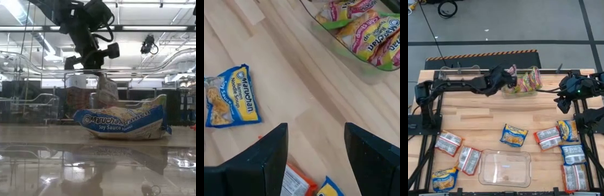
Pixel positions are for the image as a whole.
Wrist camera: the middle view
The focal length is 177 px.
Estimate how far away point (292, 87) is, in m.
0.41
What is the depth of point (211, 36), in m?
0.48
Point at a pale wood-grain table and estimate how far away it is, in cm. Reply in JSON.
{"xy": [308, 93], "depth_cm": 40.3}
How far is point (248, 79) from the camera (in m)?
0.41
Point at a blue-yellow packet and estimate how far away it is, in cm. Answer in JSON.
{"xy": [229, 102], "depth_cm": 37.8}
